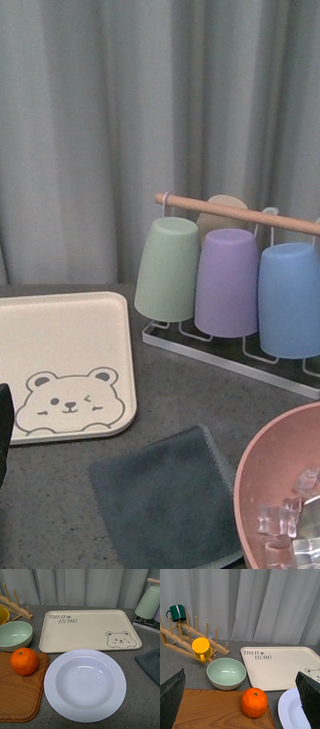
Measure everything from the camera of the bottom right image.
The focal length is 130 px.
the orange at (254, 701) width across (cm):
7.2
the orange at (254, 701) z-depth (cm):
34.1
